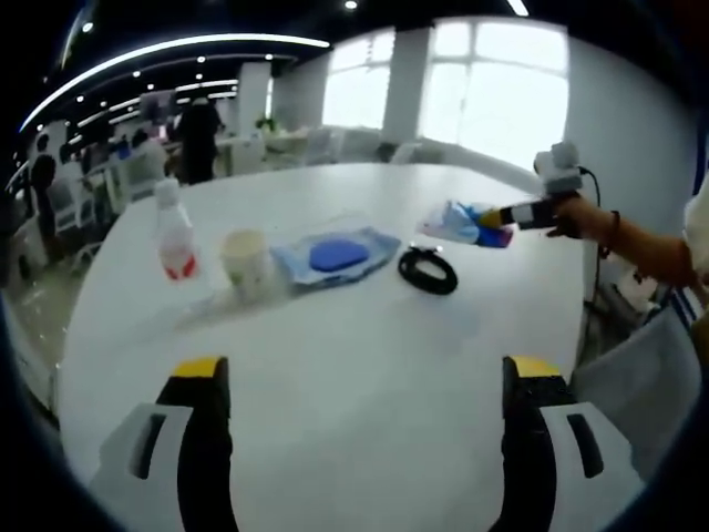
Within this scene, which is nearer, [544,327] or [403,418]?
[403,418]

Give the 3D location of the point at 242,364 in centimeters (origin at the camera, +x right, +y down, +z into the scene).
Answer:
(-13.3, 11.3, 21.4)

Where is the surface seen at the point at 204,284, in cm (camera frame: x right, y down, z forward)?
(-20.5, 3.1, 25.2)

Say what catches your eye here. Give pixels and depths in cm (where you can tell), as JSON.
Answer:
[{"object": "black coiled cable", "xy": [428, 269]}, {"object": "small white bottle", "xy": [173, 231], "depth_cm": 19.4}, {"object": "paper cup", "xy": [246, 262], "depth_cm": 25.7}]

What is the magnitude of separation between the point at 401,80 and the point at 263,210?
300.6 centimetres

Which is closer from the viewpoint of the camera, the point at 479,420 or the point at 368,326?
the point at 479,420

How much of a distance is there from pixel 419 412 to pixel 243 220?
52.6 centimetres

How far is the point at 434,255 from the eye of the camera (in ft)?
1.417

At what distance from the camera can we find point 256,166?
268.4 centimetres

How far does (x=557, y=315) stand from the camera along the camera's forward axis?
12.95 inches

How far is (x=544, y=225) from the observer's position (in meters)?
0.257

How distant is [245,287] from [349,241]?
0.221m

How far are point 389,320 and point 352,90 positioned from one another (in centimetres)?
408.7

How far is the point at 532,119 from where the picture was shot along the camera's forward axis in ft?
4.959

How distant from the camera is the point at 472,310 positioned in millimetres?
330

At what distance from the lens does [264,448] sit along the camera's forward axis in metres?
0.143

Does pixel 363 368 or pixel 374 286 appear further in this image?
pixel 374 286

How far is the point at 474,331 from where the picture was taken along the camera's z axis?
0.293m
